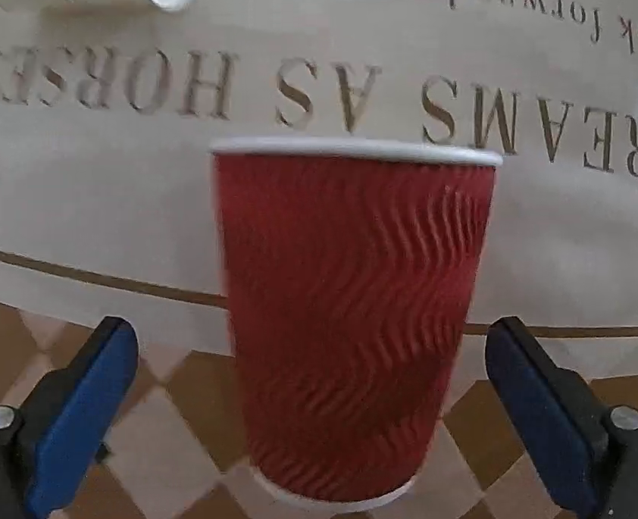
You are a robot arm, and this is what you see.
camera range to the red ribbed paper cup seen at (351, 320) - 4 inches.
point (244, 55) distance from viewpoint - 7 inches.
